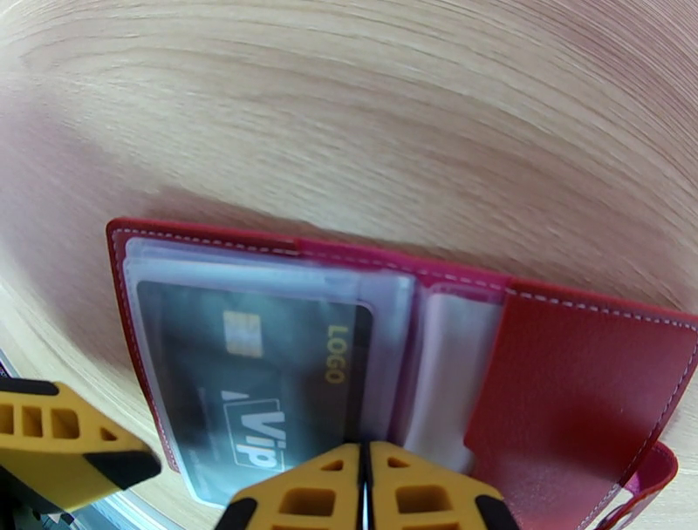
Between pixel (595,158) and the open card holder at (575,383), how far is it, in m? approx 0.051 meters
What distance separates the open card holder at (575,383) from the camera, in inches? Roughly 2.9 inches from the viewpoint.
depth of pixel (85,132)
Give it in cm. 8.3 centimeters, roughly.
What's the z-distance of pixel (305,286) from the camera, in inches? Its depth is about 3.0 inches.
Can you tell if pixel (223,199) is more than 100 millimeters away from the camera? no
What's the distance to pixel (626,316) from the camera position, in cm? 6.5 centimeters from the camera.
